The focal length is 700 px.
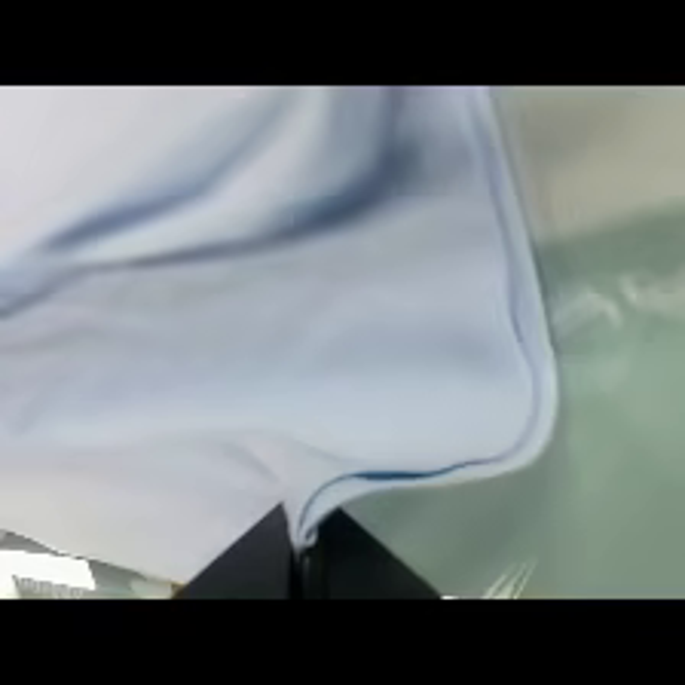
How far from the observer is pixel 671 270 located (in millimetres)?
183

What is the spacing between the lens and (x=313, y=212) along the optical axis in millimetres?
249

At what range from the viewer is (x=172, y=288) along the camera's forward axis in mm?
313

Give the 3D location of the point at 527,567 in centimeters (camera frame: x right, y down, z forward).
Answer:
(8.0, 6.5, 24.3)

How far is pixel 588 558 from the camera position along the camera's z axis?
228mm

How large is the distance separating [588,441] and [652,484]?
21mm

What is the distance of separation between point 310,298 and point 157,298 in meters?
0.089

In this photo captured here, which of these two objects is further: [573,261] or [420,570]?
[420,570]

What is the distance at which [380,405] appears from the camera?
26.0 centimetres

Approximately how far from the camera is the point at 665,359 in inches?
7.58

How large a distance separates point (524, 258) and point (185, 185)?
0.143m

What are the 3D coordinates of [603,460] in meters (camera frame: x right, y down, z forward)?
(0.094, 0.024, 0.216)

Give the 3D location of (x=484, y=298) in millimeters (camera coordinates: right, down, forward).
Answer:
(59, -26, 221)

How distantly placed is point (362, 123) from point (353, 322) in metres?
0.069

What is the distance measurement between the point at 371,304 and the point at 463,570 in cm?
10.5

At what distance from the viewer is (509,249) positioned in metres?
0.209

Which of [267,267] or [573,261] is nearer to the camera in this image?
[573,261]

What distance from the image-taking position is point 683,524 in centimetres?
20.5

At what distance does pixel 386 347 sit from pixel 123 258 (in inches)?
5.60

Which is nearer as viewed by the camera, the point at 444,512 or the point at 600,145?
the point at 600,145

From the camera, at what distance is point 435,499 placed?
0.851 ft
